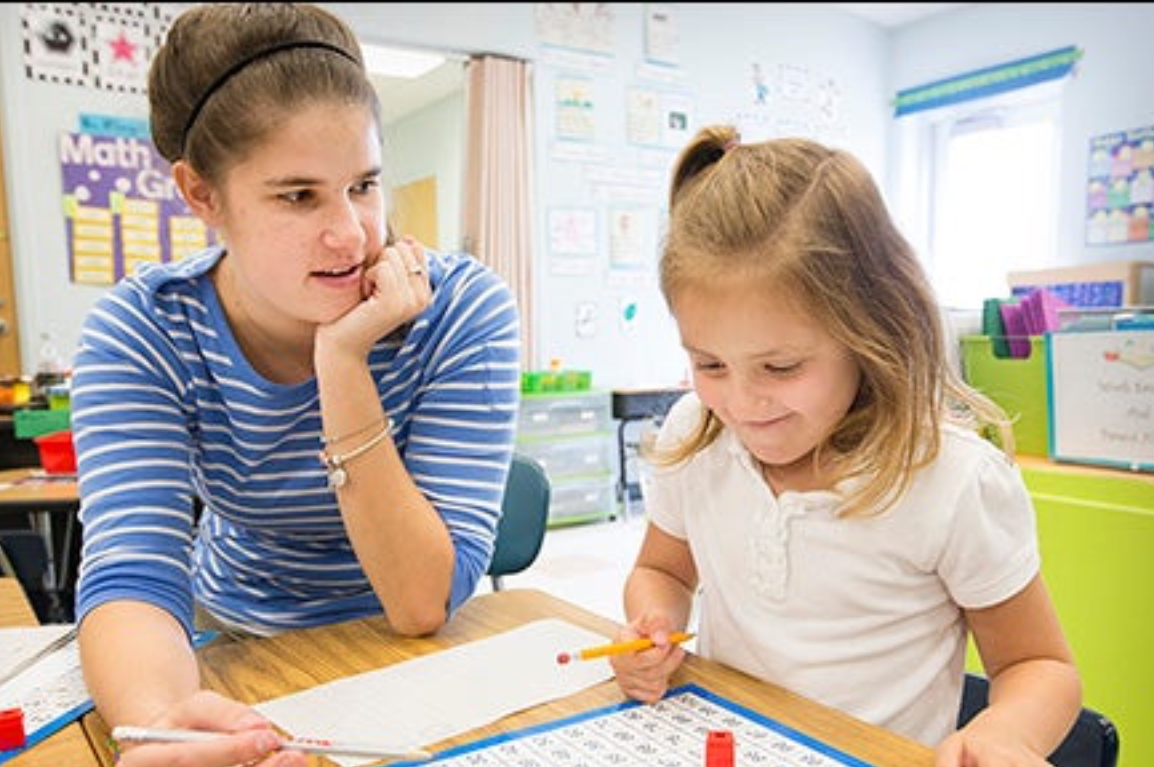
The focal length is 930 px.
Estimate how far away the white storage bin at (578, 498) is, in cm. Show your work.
Edges: (550, 502), (616, 502)
Actual size ≈ 29.8 cm
Apparent size = 616 - 550 = 66 px
Distance = focal length × actual size / apparent size = 930 × 29.8 / 66 = 419.9 cm
